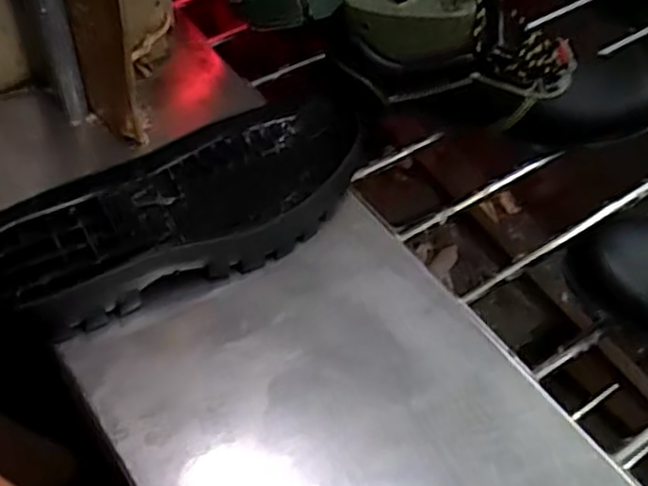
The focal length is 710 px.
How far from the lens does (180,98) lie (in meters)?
0.594

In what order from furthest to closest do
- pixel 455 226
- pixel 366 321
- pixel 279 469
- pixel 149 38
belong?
pixel 455 226, pixel 149 38, pixel 366 321, pixel 279 469

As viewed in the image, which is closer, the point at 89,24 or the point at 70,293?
the point at 70,293

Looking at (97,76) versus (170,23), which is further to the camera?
(170,23)

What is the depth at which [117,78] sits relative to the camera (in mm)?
499

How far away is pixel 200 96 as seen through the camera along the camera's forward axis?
1.989 feet

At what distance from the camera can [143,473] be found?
39.2 cm

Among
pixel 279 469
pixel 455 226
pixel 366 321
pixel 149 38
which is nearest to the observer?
pixel 279 469

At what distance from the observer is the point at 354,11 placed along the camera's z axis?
552 mm

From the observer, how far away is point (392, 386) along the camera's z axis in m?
0.436

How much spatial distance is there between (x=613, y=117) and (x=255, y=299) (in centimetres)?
34.4

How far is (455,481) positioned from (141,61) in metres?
0.397

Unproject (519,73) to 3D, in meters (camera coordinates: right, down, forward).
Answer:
(0.152, -0.132, 0.561)

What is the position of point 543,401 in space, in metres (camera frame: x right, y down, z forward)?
(0.135, 0.098, 0.444)

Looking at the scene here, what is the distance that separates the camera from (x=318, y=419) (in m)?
0.417

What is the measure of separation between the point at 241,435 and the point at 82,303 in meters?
0.125

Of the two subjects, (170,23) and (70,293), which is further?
(170,23)

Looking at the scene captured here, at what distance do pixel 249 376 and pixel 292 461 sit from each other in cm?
5.8

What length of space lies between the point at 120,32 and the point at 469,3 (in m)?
0.257

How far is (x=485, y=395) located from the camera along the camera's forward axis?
17.33 inches

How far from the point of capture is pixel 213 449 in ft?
1.318

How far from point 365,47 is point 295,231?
0.575ft

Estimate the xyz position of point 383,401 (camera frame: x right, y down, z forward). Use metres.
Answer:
(0.036, 0.096, 0.429)
